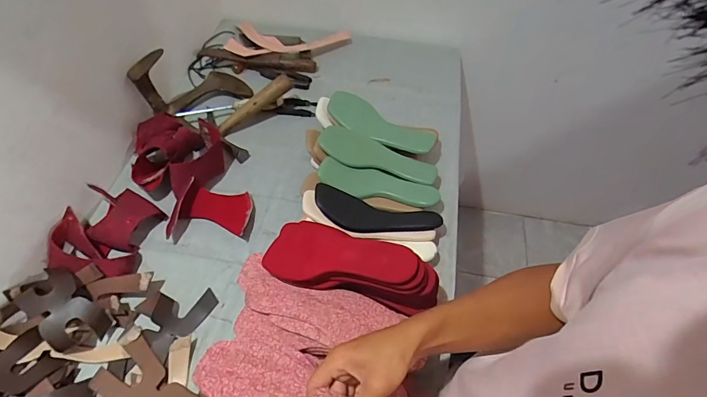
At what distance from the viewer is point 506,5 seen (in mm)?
1015

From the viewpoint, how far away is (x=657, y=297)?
249 millimetres

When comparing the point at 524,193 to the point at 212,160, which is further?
the point at 524,193

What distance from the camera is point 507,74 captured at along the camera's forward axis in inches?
51.98

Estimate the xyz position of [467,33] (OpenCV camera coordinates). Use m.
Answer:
(0.319, -0.459, 1.098)

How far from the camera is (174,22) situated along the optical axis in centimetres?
131.0

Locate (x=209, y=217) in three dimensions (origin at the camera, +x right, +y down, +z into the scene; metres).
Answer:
(-0.276, 0.037, 0.755)

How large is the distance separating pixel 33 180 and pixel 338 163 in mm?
503

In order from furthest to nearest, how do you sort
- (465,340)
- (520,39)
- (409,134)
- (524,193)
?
(524,193), (520,39), (409,134), (465,340)

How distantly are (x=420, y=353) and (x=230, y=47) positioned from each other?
3.026 feet

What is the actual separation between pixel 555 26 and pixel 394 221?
0.892 meters

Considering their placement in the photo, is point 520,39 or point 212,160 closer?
point 212,160

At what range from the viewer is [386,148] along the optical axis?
80.2 centimetres

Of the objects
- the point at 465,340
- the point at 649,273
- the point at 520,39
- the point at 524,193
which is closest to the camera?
the point at 649,273

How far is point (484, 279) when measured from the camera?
4.966 ft

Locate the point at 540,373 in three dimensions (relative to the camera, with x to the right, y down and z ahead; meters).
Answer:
(0.139, 0.131, 0.294)

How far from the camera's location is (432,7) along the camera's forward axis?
3.070 ft

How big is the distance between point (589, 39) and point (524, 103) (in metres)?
0.274

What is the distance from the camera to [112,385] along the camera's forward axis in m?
0.570

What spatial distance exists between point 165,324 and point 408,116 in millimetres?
728

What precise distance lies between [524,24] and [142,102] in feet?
3.334

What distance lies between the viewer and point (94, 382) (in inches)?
22.54
